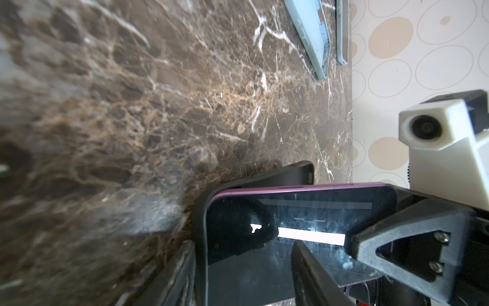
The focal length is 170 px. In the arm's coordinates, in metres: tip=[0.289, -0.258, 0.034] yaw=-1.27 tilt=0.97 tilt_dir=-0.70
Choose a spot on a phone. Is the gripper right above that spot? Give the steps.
Phone: at (257, 220)
Going straight down, the gripper lands at: (232, 247)
Offset right in the image: about 0.012 m
Offset up in the image: about 0.013 m
Image right, in the arm's axes = (cos(yaw), sin(yaw)) = (cos(-1.27), sin(-1.27)) = (0.296, -0.955)
Image up, in the arm's axes = (-sin(yaw), cos(yaw)) = (0.955, 0.296)
Move = offset right * image right + offset up * image up = 0.012 * (0.296, -0.955) + 0.013 * (0.955, 0.296) = (0.016, -0.008) m
Goal = tip + move = (0.289, -0.258) + (0.016, -0.008) = (0.305, -0.266) m
Length of the move = sqrt(0.016^2 + (-0.008)^2) = 0.018 m
Lined up (within 0.02 m)? 0.018 < 0.02, so yes
